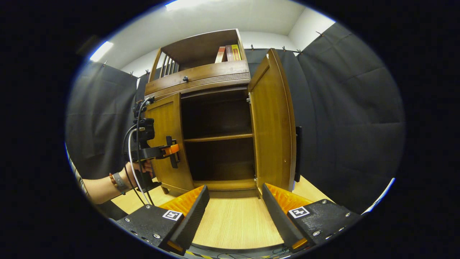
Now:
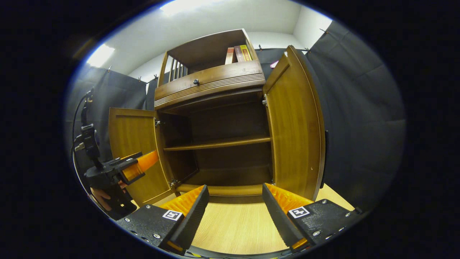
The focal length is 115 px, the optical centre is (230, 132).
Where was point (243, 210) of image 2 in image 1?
[227, 203]
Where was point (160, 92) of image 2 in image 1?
[150, 88]
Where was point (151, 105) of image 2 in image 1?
[141, 100]
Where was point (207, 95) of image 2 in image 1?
[196, 91]
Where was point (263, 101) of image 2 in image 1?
[247, 99]
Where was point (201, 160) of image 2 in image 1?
[188, 155]
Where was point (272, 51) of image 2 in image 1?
[263, 52]
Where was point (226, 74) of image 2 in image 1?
[215, 72]
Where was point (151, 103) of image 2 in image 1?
[141, 97]
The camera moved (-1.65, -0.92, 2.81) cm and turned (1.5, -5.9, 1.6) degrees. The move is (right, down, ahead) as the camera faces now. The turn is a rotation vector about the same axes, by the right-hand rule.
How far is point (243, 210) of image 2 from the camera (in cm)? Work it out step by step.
In image 1: (227, 203)
Lens distortion: too large to triangulate
Depth ≈ 46.6 cm
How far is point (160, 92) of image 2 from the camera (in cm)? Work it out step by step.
In image 1: (150, 88)
Lens distortion: too large to triangulate
Depth ≈ 56.9 cm
